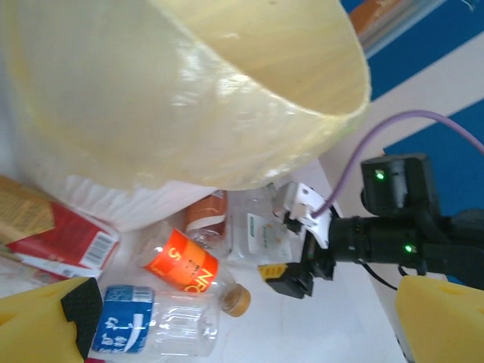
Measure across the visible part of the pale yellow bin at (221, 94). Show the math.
Physical size ≈ 25.1 cm
Opposite edges: (13, 97), (369, 97)
Size in pixels = 369 − 13 = 356 px
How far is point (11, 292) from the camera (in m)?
0.257
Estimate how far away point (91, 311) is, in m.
0.090
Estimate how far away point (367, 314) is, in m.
0.604
